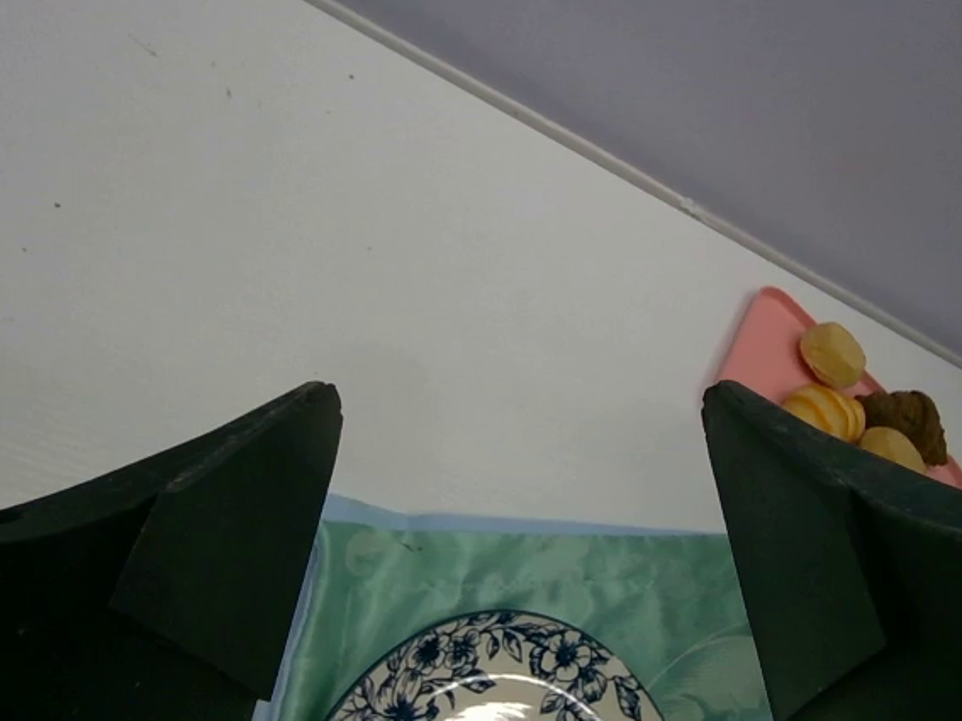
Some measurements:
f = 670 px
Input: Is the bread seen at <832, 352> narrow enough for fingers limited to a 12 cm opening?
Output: Yes
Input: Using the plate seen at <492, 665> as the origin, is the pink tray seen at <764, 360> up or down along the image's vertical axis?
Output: up
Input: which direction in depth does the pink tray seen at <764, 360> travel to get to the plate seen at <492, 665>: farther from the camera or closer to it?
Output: closer
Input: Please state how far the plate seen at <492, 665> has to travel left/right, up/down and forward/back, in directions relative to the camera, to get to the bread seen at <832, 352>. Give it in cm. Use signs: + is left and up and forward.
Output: -29.5, 14.5, 29.2
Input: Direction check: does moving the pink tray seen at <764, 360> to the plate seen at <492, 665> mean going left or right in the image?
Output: left
